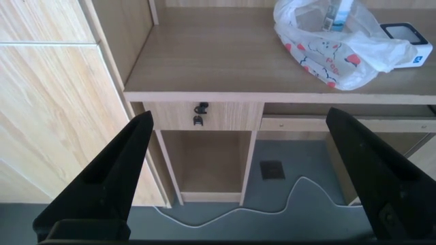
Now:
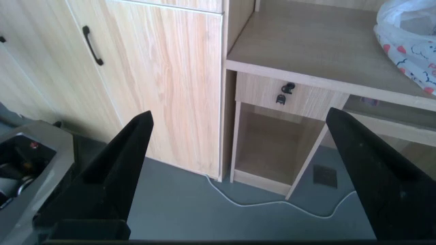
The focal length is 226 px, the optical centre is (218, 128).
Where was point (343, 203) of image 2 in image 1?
[293, 193]
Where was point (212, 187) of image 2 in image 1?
[162, 216]
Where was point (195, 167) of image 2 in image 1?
[137, 202]
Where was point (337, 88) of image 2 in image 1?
[251, 99]
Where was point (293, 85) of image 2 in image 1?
[206, 104]
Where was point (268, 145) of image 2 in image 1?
[211, 156]
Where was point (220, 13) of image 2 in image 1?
[94, 43]
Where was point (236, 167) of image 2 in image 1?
[181, 190]
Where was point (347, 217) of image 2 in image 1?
[299, 205]
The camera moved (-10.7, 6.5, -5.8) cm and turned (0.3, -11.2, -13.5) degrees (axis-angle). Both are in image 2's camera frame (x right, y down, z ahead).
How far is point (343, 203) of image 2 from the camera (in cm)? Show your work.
Match in image 1: (293, 193)
Lens distortion: small
Without the rotation = (293, 193) rotated by (-0.3, 11.2, 13.5) degrees = (326, 222)
Shift in y = 222 - 203 = 19 px
Pixels from centre = 222 - 128 = 94 px
Depth = (focal length × move down - pixels from centre × move ahead) / shift = (226 × 6.5 - 94 × (-5.8)) / 19 = (1469 - (-545.2)) / 19 = 2014.2 / 19 = 106.0 cm
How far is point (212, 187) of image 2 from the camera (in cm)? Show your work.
Match in image 1: (162, 216)
Lens distortion: small
Without the rotation = (162, 216) rotated by (-0.3, 11.2, 13.5) degrees = (189, 204)
Shift in x = 189 - 212 = -23 px
Pixels from centre = 189 - 218 = -29 px
Depth = (focal length × move right - pixels from centre × move ahead) / shift = (226 × (-10.7) - (-29) × (-5.8)) / (-23) = (-2418.2 - 168.2) / (-23) = -2586.4 / (-23) = 112.5 cm
